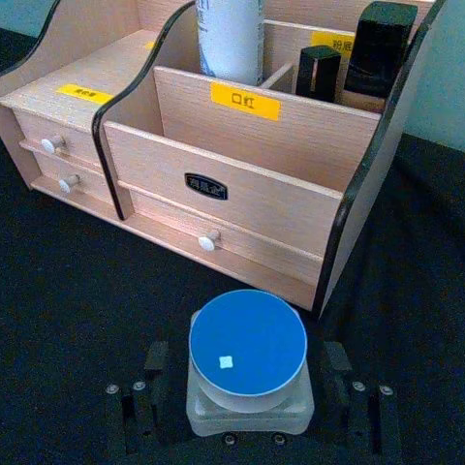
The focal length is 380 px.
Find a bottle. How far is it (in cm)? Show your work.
Pixel: (232, 28)
Edges: (199, 43), (263, 43)
Apparent span = 263 − 199 = 64 px
True span ≈ 4.2 cm
Distance = focal length × true span / apparent span = 380 × 4.2 / 64 = 24.9 cm
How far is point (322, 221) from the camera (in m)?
0.20
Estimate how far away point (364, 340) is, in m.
0.23
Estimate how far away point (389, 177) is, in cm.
33.3
